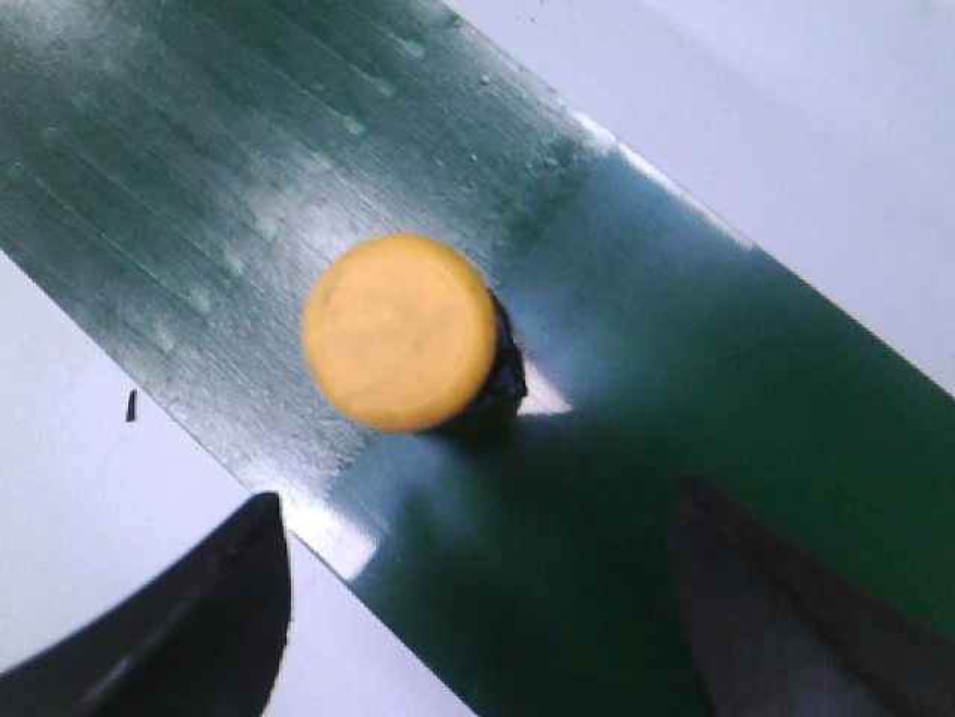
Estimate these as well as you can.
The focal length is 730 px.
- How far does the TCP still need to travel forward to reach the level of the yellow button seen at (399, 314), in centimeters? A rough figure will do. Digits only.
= 3
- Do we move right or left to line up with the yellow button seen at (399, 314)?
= left
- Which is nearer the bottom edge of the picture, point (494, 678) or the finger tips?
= point (494, 678)
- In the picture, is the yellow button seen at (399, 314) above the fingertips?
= yes
